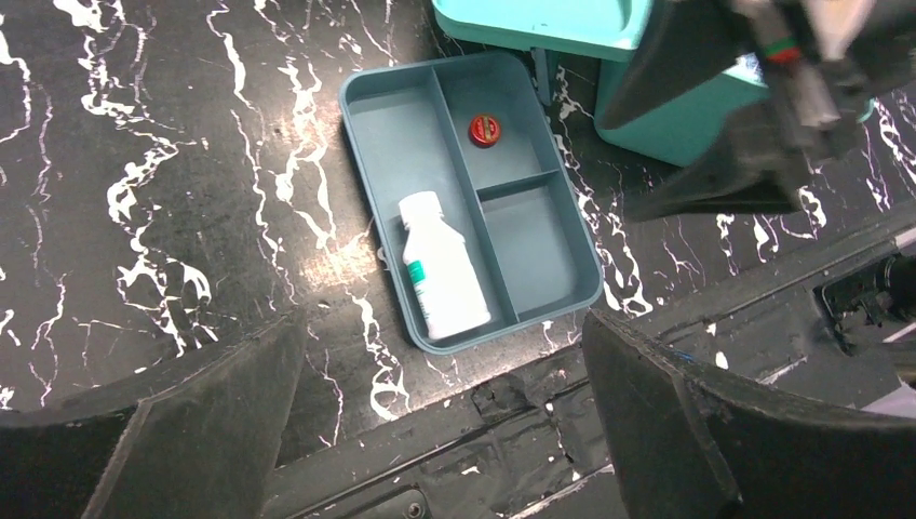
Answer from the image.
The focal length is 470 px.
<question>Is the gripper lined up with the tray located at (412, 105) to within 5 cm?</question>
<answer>No.</answer>
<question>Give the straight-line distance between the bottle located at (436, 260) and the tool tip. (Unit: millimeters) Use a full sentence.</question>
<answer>Measured at the fingertips, my distance to the bottle located at (436, 260) is 169 mm.</answer>
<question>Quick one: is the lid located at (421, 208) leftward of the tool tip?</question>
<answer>Yes.</answer>
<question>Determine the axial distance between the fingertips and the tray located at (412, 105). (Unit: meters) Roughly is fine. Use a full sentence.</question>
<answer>Along the gripper's pointing direction, the tray located at (412, 105) lies ahead of the fingertips by 0.26 m.</answer>
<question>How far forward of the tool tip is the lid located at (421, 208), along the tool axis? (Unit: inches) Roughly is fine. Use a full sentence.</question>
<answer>The along-axis distance from the fingertips to the lid located at (421, 208) works out to 6 in.</answer>
